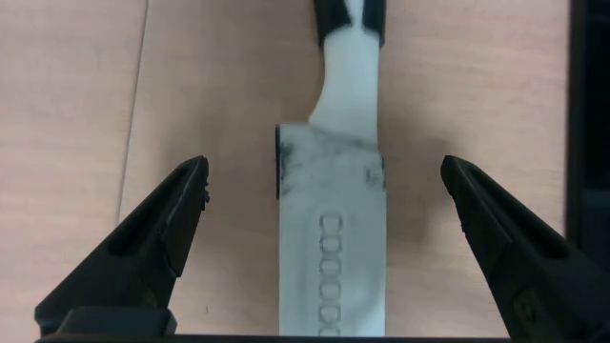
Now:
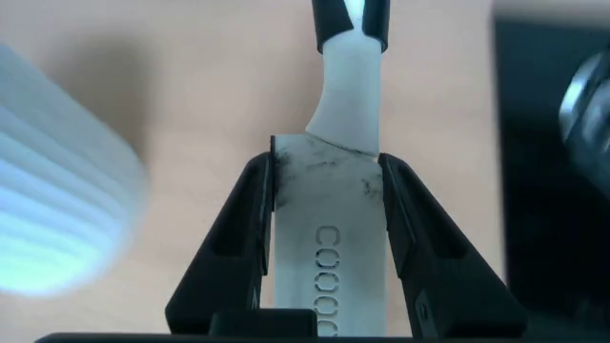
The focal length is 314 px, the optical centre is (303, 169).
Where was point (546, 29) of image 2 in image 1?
out of view
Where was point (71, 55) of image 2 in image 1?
out of view
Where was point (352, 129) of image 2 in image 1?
moved
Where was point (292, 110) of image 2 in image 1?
out of view
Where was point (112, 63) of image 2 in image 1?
out of view
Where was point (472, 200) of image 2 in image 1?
[492, 50]
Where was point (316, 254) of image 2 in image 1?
moved
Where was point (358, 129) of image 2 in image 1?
moved
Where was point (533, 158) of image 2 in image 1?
out of view
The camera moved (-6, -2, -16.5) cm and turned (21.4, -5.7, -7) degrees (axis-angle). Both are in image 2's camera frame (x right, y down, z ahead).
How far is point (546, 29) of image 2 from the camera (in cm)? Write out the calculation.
Match in image 1: out of view, so can't triangulate
Estimated depth ~ 43.1 cm
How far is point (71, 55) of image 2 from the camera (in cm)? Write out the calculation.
Match in image 1: out of view, so can't triangulate
Estimated depth ~ 43.4 cm
